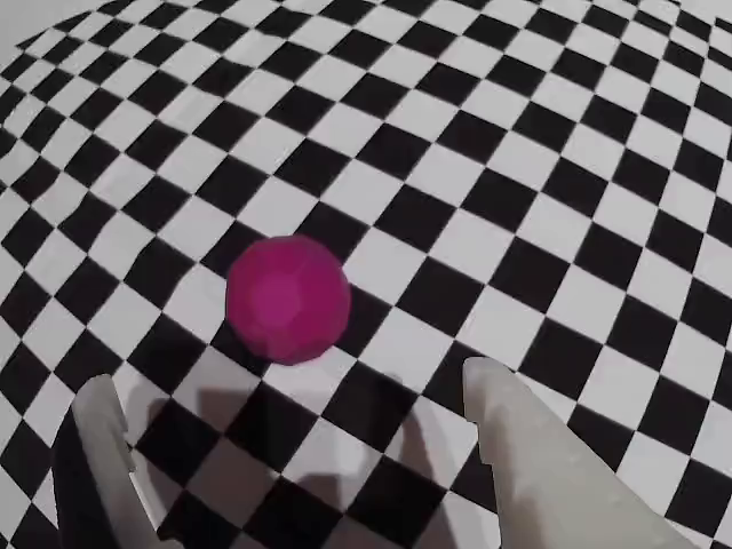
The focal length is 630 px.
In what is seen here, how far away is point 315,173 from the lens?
8.20 inches

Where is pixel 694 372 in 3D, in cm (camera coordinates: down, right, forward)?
(3.2, 8.8, 17.5)

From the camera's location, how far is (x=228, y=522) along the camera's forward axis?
0.152 metres

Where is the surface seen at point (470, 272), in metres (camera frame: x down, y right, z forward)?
(0.001, 0.018, 0.191)

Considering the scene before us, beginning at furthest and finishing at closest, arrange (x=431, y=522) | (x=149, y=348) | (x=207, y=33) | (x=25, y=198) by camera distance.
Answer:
(x=207, y=33) → (x=25, y=198) → (x=149, y=348) → (x=431, y=522)

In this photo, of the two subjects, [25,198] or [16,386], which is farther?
[25,198]

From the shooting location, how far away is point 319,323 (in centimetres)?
15.4

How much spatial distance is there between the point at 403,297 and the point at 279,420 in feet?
0.169

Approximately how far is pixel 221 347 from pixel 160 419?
0.096 ft

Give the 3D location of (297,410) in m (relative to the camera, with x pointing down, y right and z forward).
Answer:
(0.039, -0.032, 0.169)

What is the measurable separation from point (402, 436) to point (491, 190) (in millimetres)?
87

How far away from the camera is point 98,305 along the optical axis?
18.2 centimetres

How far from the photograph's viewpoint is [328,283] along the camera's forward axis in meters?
0.156

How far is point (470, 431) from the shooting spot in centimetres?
16.6

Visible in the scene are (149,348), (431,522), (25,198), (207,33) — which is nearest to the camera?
(431,522)

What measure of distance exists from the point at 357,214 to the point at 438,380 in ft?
0.198

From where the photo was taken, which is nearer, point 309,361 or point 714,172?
point 309,361

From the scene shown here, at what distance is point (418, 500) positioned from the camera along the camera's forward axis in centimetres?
15.7

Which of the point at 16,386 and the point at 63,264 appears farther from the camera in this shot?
the point at 63,264

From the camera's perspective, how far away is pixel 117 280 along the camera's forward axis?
7.34 inches

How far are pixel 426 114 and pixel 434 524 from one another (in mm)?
141

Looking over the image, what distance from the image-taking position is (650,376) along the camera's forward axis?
17.4cm

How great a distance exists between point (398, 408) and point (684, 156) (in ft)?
0.474
